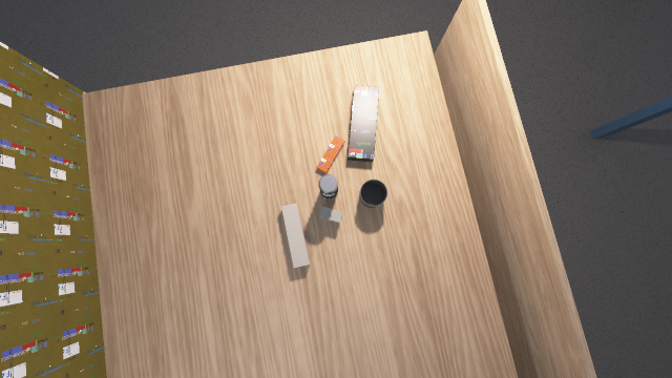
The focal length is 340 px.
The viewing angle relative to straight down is 9°.
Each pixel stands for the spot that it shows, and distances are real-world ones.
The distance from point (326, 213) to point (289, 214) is 0.109 m.
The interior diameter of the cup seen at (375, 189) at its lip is 0.073 m.
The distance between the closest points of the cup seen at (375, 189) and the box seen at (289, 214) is 0.185 m.
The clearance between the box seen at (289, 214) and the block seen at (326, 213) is 0.056 m.
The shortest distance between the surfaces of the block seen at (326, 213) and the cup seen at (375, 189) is 0.063 m.
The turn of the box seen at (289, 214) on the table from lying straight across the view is 77°.
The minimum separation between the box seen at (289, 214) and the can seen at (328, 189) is 0.077 m.
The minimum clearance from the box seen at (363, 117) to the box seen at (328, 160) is 0.013 m.
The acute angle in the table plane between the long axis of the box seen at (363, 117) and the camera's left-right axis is 85°.
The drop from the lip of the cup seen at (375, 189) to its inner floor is 0.071 m.
